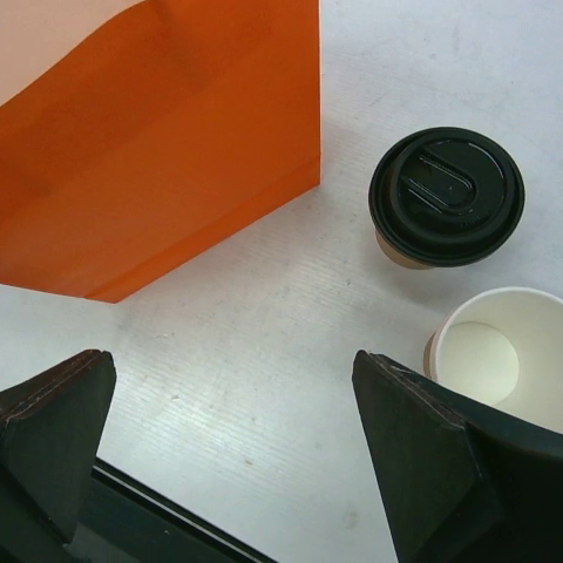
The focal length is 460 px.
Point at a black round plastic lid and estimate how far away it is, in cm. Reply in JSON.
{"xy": [448, 190], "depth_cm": 27.2}
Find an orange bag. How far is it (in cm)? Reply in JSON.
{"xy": [171, 129], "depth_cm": 21.1}
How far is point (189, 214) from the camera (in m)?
0.308
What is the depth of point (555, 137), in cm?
36.1
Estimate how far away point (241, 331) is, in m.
0.385
